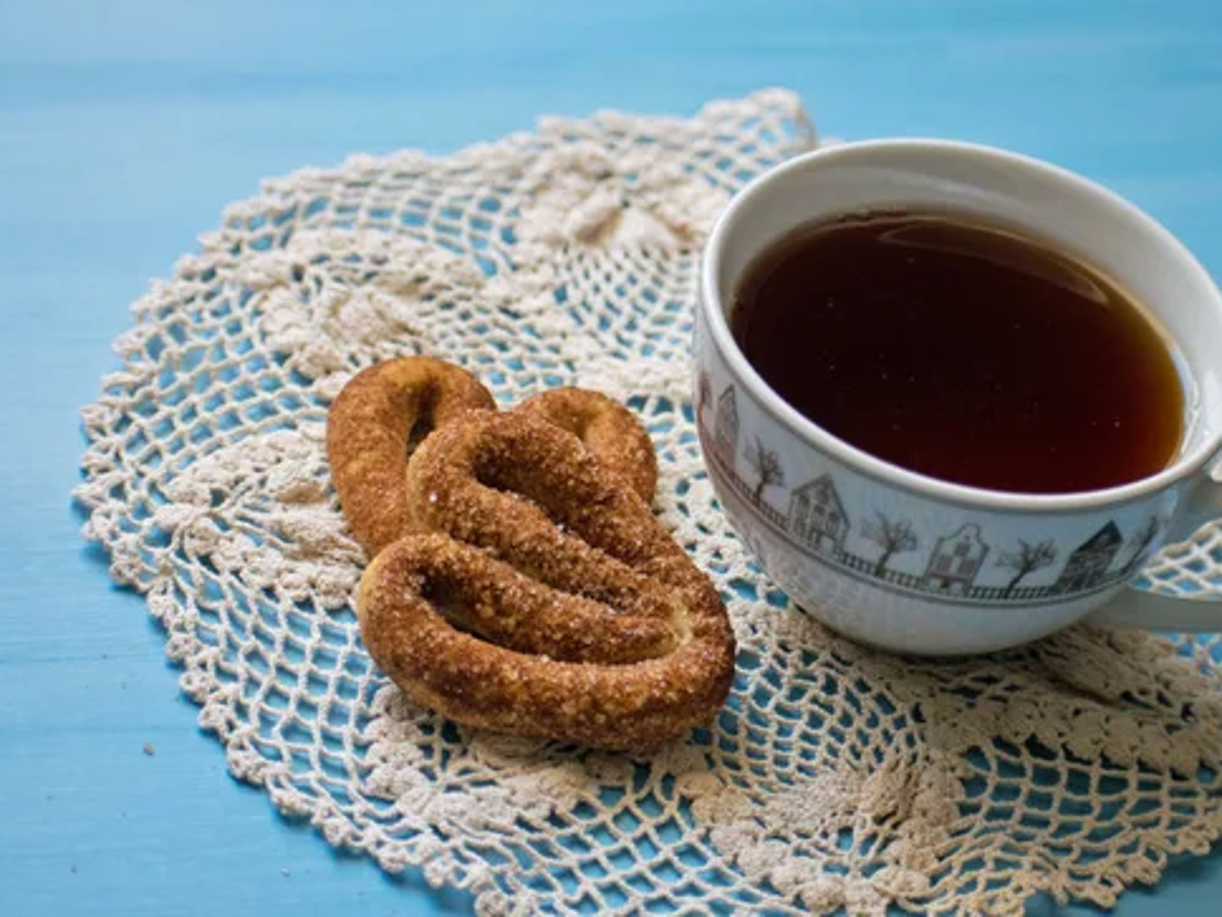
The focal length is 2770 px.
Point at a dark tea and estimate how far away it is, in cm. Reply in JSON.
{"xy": [965, 354], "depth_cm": 51.4}
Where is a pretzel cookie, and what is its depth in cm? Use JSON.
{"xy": [544, 592], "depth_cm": 48.6}
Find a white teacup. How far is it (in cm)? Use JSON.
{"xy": [953, 529], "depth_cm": 46.0}
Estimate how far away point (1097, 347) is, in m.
0.515
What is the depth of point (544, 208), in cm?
59.3
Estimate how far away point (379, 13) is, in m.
0.671
